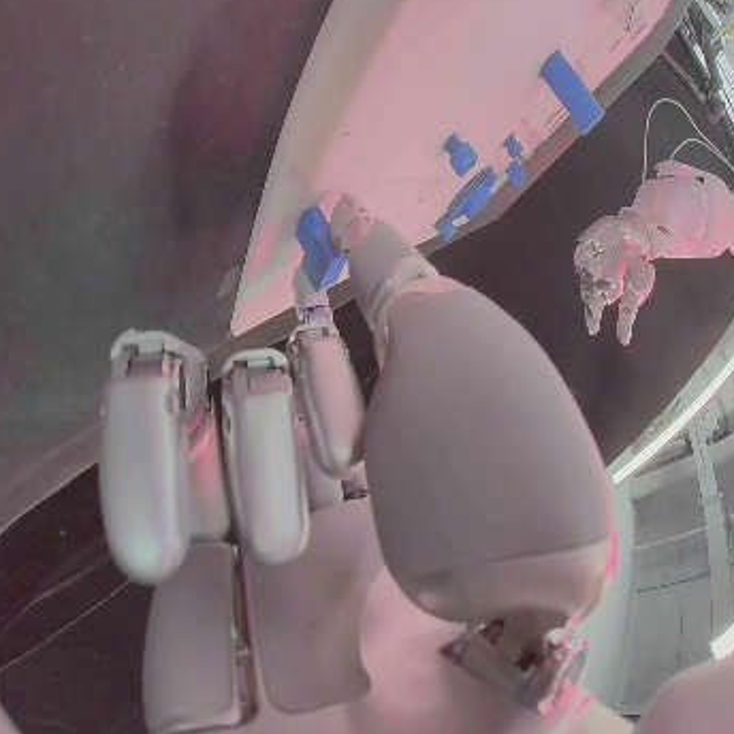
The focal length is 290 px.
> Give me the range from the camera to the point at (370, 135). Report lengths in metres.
0.083 metres.
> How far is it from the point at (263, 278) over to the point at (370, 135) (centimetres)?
9.0 centimetres.
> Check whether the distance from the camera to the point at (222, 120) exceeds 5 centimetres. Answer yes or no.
Yes.
